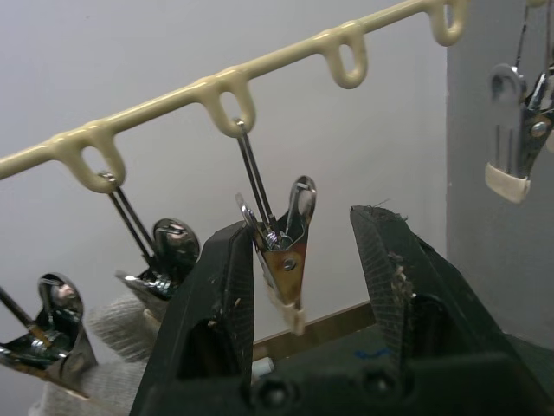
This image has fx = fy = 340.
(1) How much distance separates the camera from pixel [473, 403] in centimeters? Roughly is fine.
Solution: 5 centimetres, roughly.
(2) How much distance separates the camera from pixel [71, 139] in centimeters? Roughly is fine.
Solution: 13 centimetres, roughly.
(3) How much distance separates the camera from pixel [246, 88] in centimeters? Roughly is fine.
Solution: 15 centimetres, roughly.
